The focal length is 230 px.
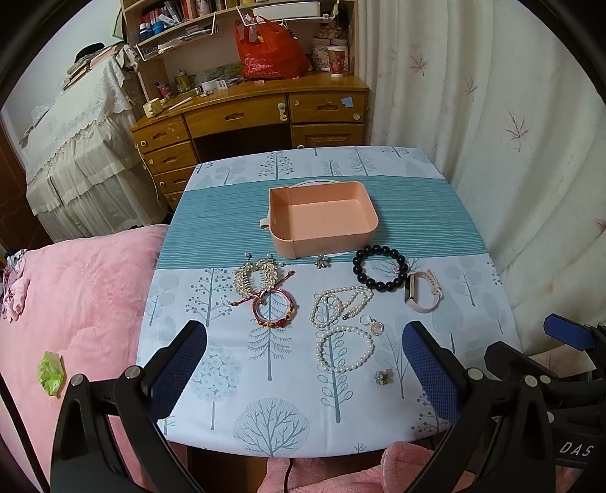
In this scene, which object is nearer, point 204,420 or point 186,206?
point 204,420

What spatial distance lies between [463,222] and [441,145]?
8.99 inches

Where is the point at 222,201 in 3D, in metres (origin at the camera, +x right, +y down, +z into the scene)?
(-0.173, -0.121, 0.479)

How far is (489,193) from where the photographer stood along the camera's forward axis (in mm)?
332

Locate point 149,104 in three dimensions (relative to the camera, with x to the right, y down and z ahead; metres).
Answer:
(-0.722, -0.724, 0.752)

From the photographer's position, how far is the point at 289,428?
0.237 m

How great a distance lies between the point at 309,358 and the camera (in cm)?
29.0

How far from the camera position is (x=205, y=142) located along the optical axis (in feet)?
3.356

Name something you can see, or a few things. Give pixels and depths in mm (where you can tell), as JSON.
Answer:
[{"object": "white pearl necklace", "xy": [341, 330]}, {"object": "empty pink plastic tray", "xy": [324, 218], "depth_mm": 424}]

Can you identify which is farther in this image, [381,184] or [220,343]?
[381,184]

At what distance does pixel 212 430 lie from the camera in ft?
0.768

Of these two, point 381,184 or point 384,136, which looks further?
point 384,136

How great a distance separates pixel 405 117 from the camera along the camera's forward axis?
1.868ft

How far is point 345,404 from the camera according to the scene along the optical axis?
0.250 meters

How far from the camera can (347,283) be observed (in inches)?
13.73

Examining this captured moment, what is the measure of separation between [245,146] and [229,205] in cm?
81.0

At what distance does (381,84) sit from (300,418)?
97.3cm

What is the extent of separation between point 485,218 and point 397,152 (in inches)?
11.93
